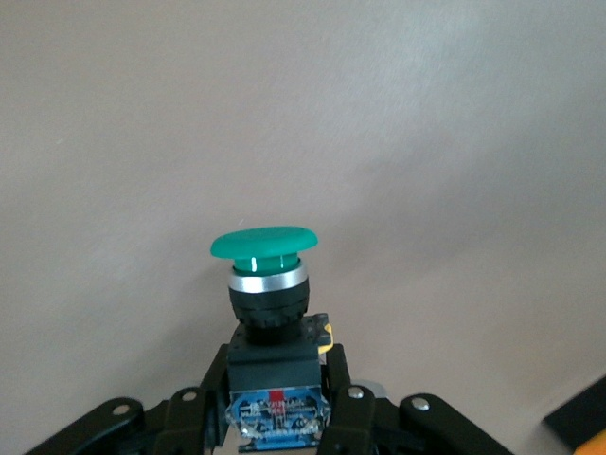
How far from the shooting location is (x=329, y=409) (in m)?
0.127

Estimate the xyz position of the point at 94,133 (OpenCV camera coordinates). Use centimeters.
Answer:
(-13.7, -6.2, 23.5)

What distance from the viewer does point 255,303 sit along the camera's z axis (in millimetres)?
125

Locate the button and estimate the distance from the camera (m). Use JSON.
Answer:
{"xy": [263, 244], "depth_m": 0.125}

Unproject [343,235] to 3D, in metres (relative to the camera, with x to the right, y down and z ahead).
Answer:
(0.025, 0.004, 0.244)

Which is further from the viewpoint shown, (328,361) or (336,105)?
(336,105)

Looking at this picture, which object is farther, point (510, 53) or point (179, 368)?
point (179, 368)

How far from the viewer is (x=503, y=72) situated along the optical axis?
22.9cm

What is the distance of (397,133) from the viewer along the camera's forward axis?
234 mm

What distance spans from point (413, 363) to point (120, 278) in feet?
0.696

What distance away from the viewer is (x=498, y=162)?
23.7 cm

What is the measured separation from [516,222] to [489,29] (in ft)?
0.405

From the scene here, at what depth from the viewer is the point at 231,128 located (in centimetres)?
23.5

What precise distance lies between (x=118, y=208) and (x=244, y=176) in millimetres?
87

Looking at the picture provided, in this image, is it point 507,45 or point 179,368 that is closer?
point 507,45

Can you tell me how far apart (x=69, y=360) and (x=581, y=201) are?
1.212ft

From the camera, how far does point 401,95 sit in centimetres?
23.1

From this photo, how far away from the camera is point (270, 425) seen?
0.414 feet
